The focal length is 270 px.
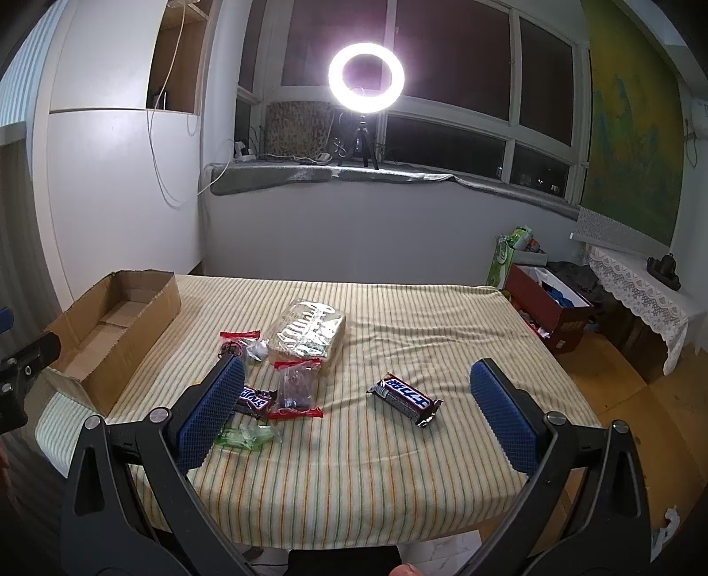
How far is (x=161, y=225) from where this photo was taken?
597 mm

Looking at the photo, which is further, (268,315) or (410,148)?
(410,148)

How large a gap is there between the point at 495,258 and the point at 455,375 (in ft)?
2.612

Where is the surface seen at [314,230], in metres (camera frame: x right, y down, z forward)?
(-0.132, -0.166, 0.885)

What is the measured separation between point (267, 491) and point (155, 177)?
28.40 inches

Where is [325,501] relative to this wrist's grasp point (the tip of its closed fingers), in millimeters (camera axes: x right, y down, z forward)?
(-25, 146, 41)

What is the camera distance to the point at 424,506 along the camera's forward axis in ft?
0.549

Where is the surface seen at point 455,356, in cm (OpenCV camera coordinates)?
(14.0, 10.5, 35.0)

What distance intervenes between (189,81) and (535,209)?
1340 millimetres

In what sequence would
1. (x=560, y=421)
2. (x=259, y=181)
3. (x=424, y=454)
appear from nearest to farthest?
(x=560, y=421), (x=424, y=454), (x=259, y=181)

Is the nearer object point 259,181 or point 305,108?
point 259,181

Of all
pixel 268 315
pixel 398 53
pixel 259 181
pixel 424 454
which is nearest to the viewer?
pixel 424 454

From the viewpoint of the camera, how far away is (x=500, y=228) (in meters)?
0.912

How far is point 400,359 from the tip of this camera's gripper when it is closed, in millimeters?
231

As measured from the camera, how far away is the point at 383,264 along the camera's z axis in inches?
37.55

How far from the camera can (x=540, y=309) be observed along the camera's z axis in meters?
0.693

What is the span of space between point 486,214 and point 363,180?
45.8 cm

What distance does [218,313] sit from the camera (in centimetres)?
39.4

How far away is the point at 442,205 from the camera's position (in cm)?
86.7

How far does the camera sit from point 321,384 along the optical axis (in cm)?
29.5

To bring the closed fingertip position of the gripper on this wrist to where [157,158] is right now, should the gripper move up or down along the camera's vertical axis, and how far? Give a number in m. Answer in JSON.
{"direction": "up", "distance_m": 0.353}

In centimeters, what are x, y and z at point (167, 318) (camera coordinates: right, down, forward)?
(-28.4, 5.7, 34.2)

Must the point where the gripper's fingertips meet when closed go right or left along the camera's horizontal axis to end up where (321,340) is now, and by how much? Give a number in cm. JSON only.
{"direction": "left", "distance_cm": 4.1}

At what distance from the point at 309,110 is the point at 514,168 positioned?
1.359 m

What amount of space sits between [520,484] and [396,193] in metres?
0.825

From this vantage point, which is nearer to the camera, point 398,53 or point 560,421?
point 560,421

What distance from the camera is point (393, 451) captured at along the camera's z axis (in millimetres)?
220
